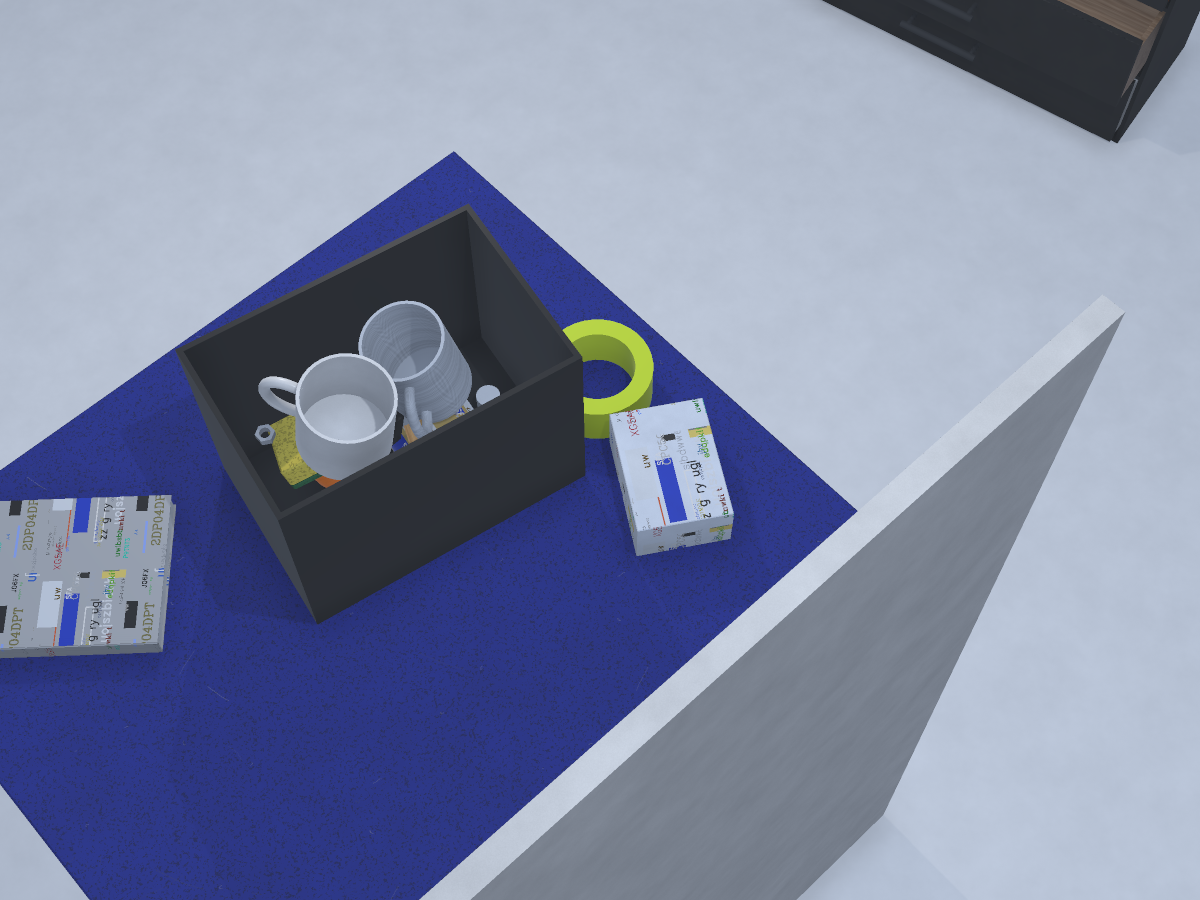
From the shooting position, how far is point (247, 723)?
1553 millimetres

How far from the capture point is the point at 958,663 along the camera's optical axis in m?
2.286

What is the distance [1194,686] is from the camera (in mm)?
2268

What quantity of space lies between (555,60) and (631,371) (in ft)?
4.045

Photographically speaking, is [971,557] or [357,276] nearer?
[971,557]

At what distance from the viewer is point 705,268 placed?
8.543 feet

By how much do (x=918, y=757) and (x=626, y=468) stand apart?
32.20 inches

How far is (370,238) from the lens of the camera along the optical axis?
1820mm

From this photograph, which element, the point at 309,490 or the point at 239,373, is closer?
the point at 239,373

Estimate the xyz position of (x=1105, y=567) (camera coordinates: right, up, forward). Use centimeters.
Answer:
(70.6, -16.4, 235.5)

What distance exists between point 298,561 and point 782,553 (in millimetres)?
467

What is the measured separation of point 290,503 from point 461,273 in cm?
28.2

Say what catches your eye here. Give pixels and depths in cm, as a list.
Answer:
- box [670,477]: 161.4 cm

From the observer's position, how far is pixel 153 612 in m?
1.584

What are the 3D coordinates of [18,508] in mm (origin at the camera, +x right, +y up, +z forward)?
(-565, -57, 1638)

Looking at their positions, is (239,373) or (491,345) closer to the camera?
(239,373)

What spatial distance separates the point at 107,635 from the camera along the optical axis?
1.573 m

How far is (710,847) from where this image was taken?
1.423 metres
